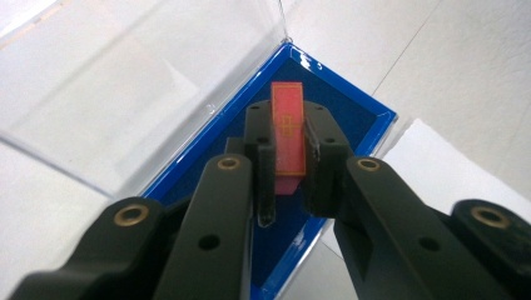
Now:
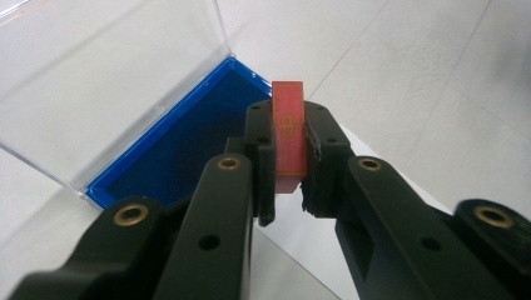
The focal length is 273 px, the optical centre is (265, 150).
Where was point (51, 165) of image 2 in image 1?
[99, 172]
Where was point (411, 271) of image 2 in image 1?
on the gripper
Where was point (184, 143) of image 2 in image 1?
hidden
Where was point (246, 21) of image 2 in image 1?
out of view
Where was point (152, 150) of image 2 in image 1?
[205, 156]
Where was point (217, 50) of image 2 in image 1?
[270, 35]
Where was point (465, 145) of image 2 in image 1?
out of view
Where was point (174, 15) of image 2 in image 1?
out of view
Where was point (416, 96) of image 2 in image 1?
[509, 81]
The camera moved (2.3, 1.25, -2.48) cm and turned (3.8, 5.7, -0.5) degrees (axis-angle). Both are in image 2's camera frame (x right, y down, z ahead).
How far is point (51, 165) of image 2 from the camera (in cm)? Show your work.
Match in image 1: (99, 172)
Lens distortion: small
Without the rotation = (99, 172) rotated by (-3.8, -5.7, 0.5) degrees = (57, 191)
Parallax in y = 191 - 165 = 26 px
Pixels from centre = 191 - 150 = 41 px
Depth = (focal length × move down - pixels from centre × move ahead) / parallax = (273 × 1.25 - 41 × (-2.48)) / 26 = (341.25 - (-101.68)) / 26 = 442.93 / 26 = 17.0 cm
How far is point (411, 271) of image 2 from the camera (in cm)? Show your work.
Match in image 1: it moves with the camera, so can't triangulate
Depth by eye ≈ 4.8 cm
